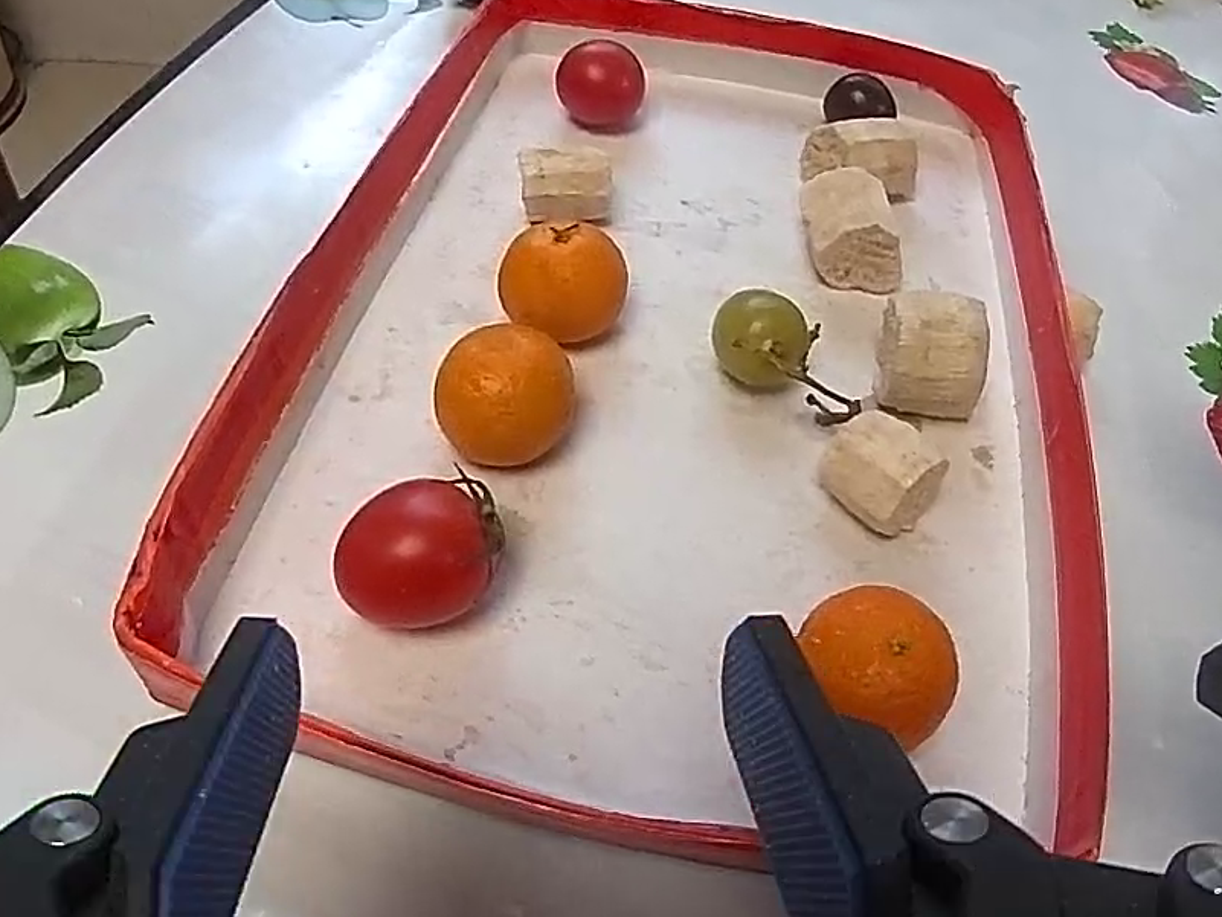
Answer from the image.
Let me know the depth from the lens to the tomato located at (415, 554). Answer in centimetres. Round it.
19cm
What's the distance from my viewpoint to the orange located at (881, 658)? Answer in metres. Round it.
0.17m
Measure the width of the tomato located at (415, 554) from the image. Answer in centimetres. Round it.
4cm
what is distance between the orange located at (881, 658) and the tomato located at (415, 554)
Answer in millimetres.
95mm
